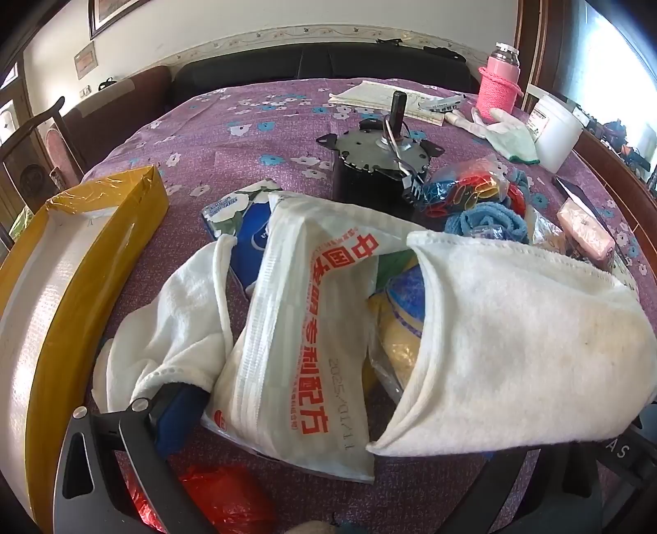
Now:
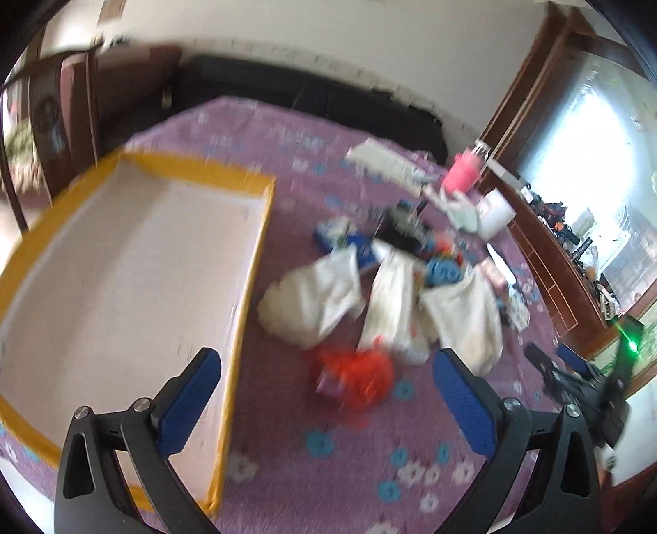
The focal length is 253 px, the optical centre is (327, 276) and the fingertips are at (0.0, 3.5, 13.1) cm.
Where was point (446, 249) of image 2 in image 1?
[481, 181]
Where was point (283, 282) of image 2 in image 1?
[114, 339]
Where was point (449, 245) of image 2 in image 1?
[484, 173]
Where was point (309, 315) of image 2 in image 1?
[112, 402]
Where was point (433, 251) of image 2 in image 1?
[454, 193]
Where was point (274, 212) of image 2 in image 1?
[170, 210]
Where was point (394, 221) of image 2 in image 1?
[342, 151]
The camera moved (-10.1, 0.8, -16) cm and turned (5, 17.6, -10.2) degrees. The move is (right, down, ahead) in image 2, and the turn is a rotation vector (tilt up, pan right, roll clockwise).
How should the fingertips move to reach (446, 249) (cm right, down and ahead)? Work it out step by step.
Same point in image 1: (481, 181)
Lens distortion: large, but it mostly cancels out here
With the camera's turn undone = (481, 181) rotated by (-5, -17.6, 10.2) degrees = (397, 234)
Parallax in x = 397 - 446 = -49 px
Pixels from centre = 397 - 327 = 70 px
Depth = (focal length × move right - pixels from centre × move ahead) / parallax = (253 × (-10.1) - 70 × (-16)) / (-49) = (-2555.3 - (-1120)) / (-49) = -1435.3 / (-49) = 29.3 cm
Right of the camera ≈ 15.1 cm
Down from the camera ≈ -3.4 cm
Offset = (right, down, depth) - fingertips = (15.1, -3.4, 29.3) - (0.0, 3.5, 13.1) = (15.1, -6.9, 16.2) cm
Between the fingers? no
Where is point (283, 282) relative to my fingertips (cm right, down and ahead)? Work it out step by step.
Same point in image 1: (114, 339)
Lens distortion: too large to triangulate
Depth ≈ 21.7 cm
Right of the camera = (x - centre x) × depth / focal length = (283 - 327) × 21.7 / 253 = -3.8 cm
Down from the camera = (y - centre y) × depth / focal length = (282 - 276) × 21.7 / 253 = 0.5 cm
Offset = (right, down, depth) - fingertips = (-3.8, 0.5, 21.7) - (0.0, 3.5, 13.1) = (-3.8, -3.0, 8.6) cm
Between the fingers? no
